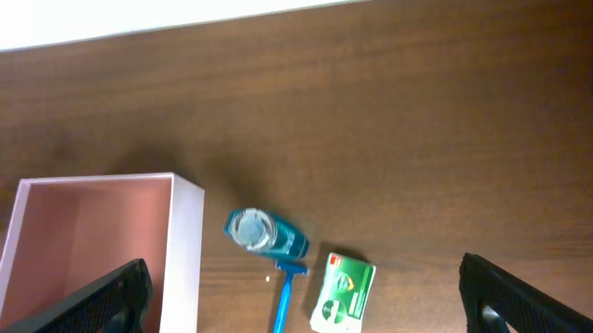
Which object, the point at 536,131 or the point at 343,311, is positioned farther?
the point at 536,131

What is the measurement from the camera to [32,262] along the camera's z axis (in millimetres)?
359

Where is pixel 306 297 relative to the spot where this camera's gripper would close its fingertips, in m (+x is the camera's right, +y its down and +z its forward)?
(0.016, 0.130, 0.279)

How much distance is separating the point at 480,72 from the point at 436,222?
0.233 m

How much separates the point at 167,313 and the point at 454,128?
16.58 inches

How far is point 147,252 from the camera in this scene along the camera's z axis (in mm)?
408

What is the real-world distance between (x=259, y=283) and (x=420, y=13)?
0.470 m

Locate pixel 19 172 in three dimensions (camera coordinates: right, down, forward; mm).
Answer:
(-428, 11, 465)

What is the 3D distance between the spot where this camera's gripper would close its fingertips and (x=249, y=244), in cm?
13.9

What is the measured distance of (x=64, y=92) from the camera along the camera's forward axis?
50.0cm

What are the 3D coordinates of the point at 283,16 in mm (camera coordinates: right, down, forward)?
(-16, -249, 498)

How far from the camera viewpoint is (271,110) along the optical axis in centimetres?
45.0

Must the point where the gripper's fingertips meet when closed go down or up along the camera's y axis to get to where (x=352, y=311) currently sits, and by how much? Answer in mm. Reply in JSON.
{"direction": "down", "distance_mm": 130}

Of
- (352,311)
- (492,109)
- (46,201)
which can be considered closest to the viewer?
(352,311)

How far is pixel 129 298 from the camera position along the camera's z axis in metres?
0.080

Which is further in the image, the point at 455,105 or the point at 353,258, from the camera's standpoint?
the point at 455,105

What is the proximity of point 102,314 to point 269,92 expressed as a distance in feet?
1.372

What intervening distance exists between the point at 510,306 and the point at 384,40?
46.9 centimetres

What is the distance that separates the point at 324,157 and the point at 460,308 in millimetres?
340

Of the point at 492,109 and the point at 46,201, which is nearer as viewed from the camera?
the point at 46,201

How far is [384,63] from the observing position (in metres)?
0.454

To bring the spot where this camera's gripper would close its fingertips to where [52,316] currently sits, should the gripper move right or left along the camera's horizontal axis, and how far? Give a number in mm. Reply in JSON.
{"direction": "left", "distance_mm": 49}

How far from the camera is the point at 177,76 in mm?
485

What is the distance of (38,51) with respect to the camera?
53.0cm

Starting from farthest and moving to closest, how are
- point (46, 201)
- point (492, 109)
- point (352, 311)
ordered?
point (492, 109)
point (46, 201)
point (352, 311)

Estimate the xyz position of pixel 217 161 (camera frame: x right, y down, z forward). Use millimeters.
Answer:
(-111, -6, 436)

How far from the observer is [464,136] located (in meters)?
0.410
